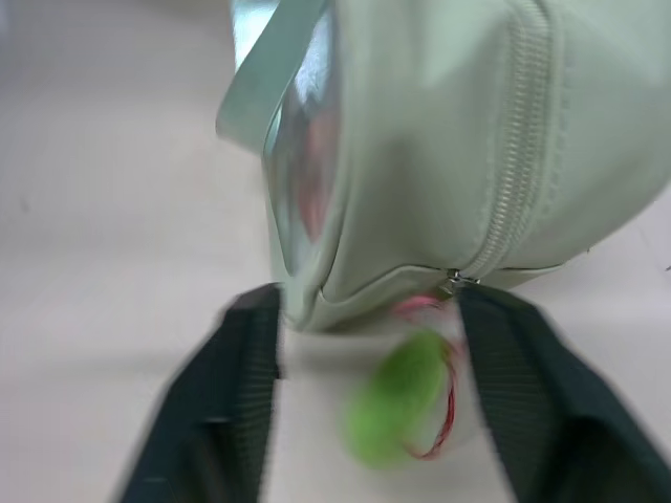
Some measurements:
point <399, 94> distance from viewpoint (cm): 8
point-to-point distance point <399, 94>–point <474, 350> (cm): 6
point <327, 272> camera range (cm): 11
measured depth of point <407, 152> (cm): 8
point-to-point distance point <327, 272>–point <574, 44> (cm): 7
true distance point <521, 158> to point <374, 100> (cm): 3
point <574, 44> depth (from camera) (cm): 8
